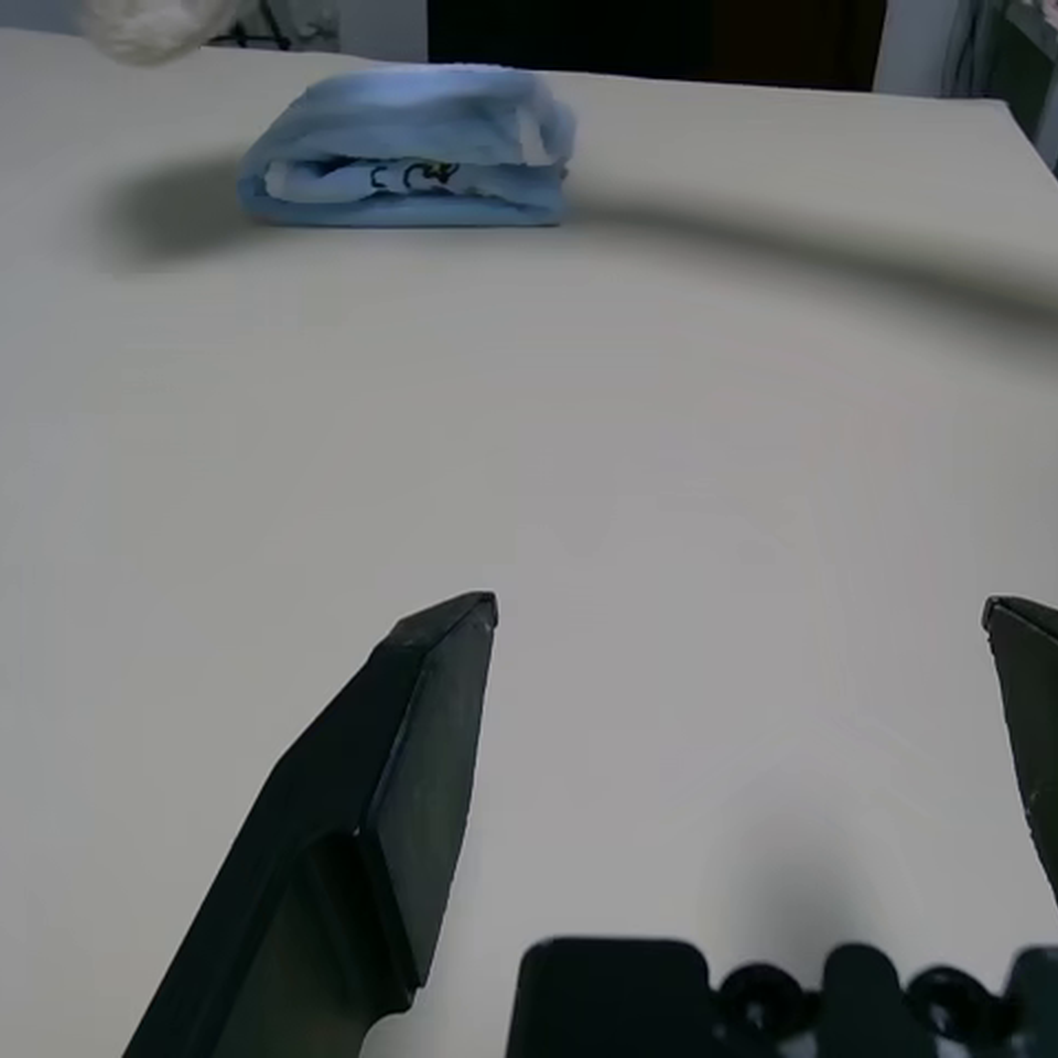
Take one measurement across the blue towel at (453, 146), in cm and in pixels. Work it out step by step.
Actual size ~ 15.0 cm
Edge pixels: (252, 146), (571, 146)
Size in pixels = 571 - 252 = 319 px
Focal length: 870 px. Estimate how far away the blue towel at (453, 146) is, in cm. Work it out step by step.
Depth = focal length * actual size / size in pixels = 870 * 15.0 / 319 = 40.9 cm
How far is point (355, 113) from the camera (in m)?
0.414
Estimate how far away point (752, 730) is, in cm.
20.5
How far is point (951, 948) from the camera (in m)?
0.167
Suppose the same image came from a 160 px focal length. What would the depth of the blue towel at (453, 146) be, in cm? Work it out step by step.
Depth = focal length * actual size / size in pixels = 160 * 15.0 / 319 = 7.5 cm
